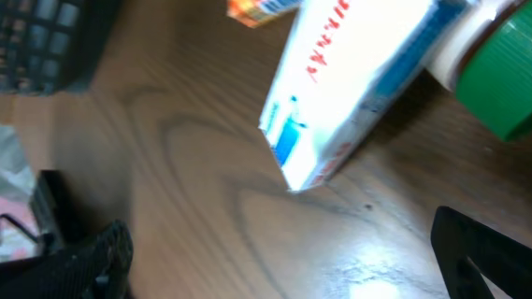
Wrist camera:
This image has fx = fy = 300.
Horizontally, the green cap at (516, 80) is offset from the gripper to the right.
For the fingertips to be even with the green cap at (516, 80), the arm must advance 0.011 m.
